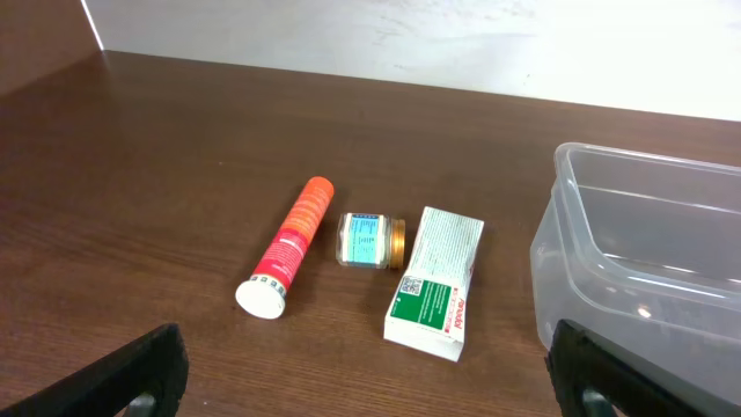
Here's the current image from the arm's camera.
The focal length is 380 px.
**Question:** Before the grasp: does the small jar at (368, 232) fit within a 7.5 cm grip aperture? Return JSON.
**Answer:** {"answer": true}

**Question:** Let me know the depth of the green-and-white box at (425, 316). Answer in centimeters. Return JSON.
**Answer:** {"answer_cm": 24.2}

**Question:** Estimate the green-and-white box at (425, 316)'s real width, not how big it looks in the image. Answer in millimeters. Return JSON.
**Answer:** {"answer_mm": 44}

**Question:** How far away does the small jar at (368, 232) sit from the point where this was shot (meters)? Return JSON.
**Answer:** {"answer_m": 0.284}

